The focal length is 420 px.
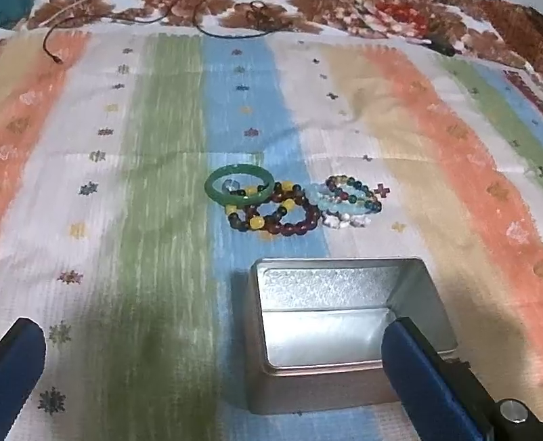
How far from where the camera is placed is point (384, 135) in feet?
1.870

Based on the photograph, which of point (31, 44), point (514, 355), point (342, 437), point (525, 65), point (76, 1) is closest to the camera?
point (342, 437)

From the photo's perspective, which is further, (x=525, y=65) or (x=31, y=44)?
(x=525, y=65)

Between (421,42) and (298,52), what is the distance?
0.371m

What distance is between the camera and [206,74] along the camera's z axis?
0.637 metres

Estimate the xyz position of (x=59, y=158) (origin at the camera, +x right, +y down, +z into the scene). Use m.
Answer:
(-0.252, -0.074, 0.447)

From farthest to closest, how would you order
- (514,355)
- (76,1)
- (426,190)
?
(76,1)
(426,190)
(514,355)

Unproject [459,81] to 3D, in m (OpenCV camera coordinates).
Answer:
(0.400, -0.281, 0.772)

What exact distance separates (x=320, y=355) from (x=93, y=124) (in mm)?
404

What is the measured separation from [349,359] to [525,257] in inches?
11.13

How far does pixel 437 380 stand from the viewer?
86 millimetres

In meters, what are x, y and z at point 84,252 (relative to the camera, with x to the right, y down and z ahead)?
(-0.174, 0.031, 0.360)

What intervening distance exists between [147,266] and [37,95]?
38.3 cm

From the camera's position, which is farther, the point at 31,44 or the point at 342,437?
the point at 31,44

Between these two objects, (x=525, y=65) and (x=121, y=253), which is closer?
(x=121, y=253)

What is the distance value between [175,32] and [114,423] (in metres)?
0.717

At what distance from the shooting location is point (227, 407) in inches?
11.04

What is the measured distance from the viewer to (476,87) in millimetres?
773

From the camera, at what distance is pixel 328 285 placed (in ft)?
1.101

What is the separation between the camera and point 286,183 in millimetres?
470

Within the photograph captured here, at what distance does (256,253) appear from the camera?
398 millimetres

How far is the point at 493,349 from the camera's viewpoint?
0.344m

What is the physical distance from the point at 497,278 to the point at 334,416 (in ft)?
0.827
